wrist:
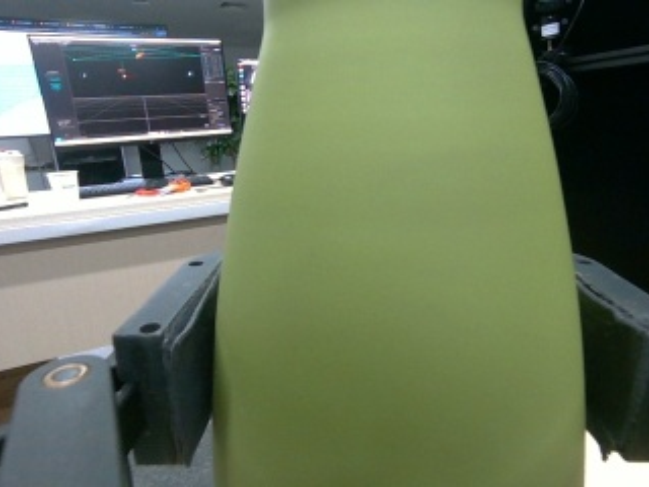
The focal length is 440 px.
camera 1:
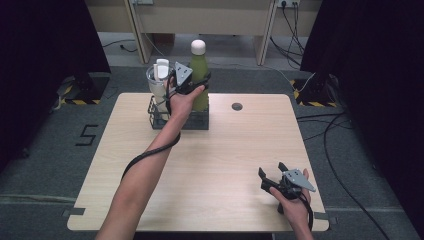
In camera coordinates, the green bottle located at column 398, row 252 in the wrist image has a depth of 6.0 cm.
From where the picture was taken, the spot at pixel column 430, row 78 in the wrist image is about 6.3 cm away.
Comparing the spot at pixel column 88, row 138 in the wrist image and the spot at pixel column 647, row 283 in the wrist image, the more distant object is the spot at pixel column 88, row 138 in the wrist image.
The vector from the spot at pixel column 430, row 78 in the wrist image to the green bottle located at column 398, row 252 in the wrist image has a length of 2.6 cm.
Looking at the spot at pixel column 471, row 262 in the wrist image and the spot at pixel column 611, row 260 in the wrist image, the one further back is the spot at pixel column 611, row 260 in the wrist image.
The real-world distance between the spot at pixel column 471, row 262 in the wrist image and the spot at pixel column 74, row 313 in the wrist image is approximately 144.2 cm.
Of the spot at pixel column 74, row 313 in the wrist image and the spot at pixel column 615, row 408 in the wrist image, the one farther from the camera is the spot at pixel column 74, row 313 in the wrist image.
